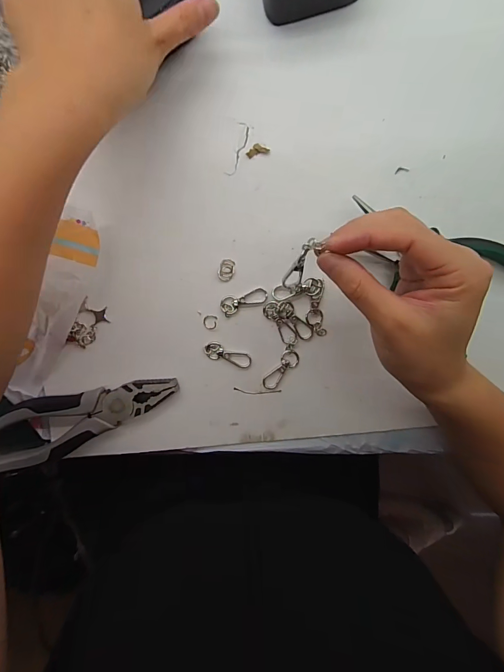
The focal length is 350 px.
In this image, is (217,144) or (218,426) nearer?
(217,144)

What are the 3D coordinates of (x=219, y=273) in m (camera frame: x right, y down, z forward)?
(-0.028, -0.053, 0.298)

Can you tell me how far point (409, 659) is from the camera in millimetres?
417

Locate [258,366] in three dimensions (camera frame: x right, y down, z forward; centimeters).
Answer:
(0.6, 2.7, 30.9)

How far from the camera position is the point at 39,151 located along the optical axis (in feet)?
0.61

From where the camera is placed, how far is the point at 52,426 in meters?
0.32

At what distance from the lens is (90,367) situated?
1.007 feet

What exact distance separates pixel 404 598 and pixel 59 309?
0.52m

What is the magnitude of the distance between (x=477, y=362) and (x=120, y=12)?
55.5 cm

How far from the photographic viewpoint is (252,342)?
30.7 cm

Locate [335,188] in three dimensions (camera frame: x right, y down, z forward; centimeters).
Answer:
(6.8, -12.0, 28.5)

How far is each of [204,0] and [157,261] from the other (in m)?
0.18

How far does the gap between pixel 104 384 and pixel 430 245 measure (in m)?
0.27

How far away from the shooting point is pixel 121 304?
0.991ft

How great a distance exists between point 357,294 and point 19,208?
19.2 cm

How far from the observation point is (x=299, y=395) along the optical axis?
0.31 m

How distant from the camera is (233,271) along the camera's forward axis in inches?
11.71

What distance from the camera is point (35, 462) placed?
11.50 inches

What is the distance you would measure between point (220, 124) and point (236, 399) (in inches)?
8.95
